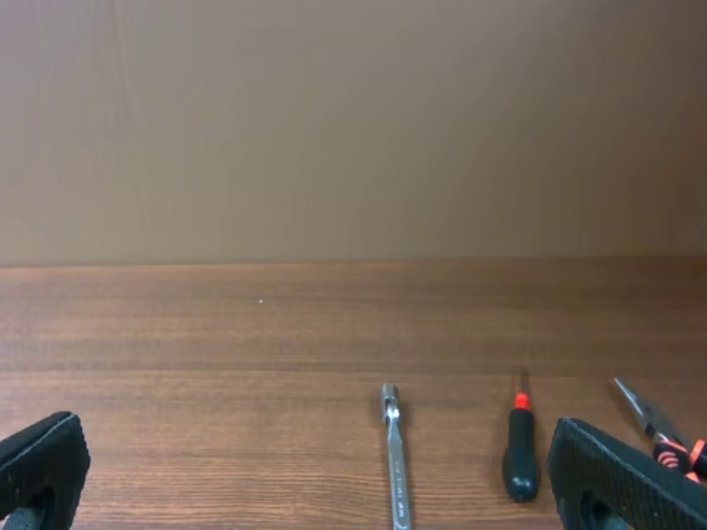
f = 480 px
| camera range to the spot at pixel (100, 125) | 546 millimeters. |
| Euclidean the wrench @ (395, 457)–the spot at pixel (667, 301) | 406 millimeters. |
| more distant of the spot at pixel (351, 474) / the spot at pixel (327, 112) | The spot at pixel (327, 112). |
